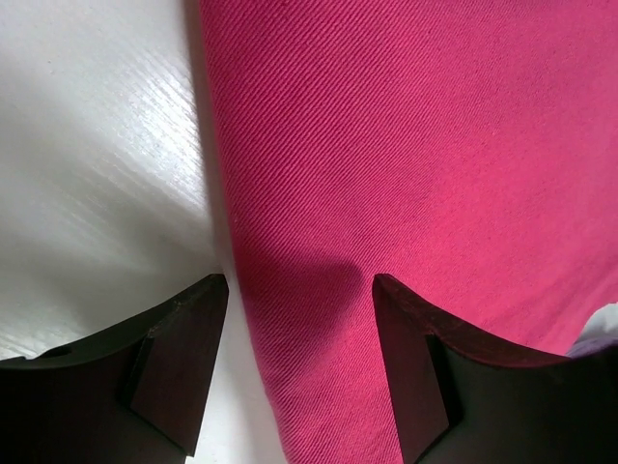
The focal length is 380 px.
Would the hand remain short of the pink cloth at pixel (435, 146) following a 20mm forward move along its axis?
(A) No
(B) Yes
(B)
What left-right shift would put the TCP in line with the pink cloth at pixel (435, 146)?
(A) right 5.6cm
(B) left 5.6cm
(A)
